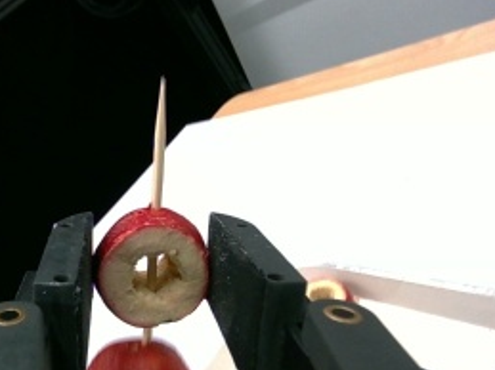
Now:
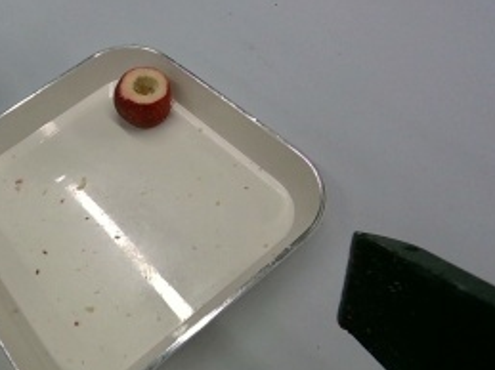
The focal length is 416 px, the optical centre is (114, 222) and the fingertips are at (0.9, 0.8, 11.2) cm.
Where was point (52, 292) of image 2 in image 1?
out of view
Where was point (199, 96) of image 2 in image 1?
[382, 286]
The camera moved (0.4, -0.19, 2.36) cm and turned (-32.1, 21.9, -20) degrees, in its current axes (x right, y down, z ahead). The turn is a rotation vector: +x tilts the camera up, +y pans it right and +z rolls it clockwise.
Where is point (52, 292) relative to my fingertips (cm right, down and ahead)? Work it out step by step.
In image 1: out of view, so can't triangulate
Depth ≈ 18.4 cm
Right of the camera = (x - centre x) * depth / focal length = (52 - 114) * 18.4 / 416 = -2.7 cm
Down from the camera = (y - centre y) * depth / focal length = (292 - 222) * 18.4 / 416 = 3.1 cm
Offset = (right, down, depth) - fingertips = (-2.7, 3.1, 18.4) - (0.9, 0.8, 11.2) = (-3.6, 2.3, 7.2) cm
Between the fingers? no
